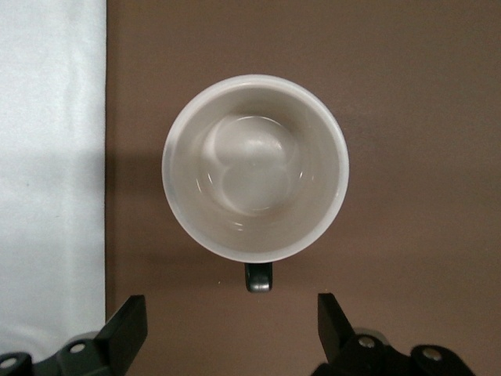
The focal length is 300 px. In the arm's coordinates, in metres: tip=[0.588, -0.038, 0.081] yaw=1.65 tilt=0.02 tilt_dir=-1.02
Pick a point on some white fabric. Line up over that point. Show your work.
White fabric: at (52, 39)
Spot straight below the gripper: (240, 249)
Error right in the picture ≈ -0.137 m
Error up in the picture ≈ 0.165 m
Picture right, in the arm's axes = (cos(yaw), sin(yaw)) = (cos(1.65), sin(1.65)) = (-0.079, 0.997)
Picture up, in the arm's axes = (-sin(yaw), cos(yaw)) = (-0.997, -0.079)
Move = error right × picture right + error up × picture up = -0.137 × (-0.079, 0.997) + 0.165 × (-0.997, -0.079) = (-0.154, -0.150) m
Goal = tip + move = (0.588, -0.038) + (-0.154, -0.150) = (0.434, -0.188) m
Distance to move = √((-0.154)² + (-0.150)²) = 0.215 m
Lined up before moving (within 0.02 m)? 0.215 ≥ 0.02, so no
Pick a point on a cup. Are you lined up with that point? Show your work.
Cup: at (254, 160)
Spot straight below the gripper: (240, 249)
Error right in the picture ≈ 0.013 m
Error up in the picture ≈ 0.072 m
Picture right, in the arm's axes = (cos(yaw), sin(yaw)) = (cos(1.65), sin(1.65)) = (-0.079, 0.997)
Picture up, in the arm's axes = (-sin(yaw), cos(yaw)) = (-0.997, -0.079)
Move = error right × picture right + error up × picture up = 0.013 × (-0.079, 0.997) + 0.072 × (-0.997, -0.079) = (-0.073, 0.007) m
Goal = tip + move = (0.588, -0.038) + (-0.073, 0.007) = (0.515, -0.031) m
Distance to move = √((-0.073)² + 0.007²) = 0.073 m
Lined up (within 0.02 m)? 0.073 ≥ 0.02, so no
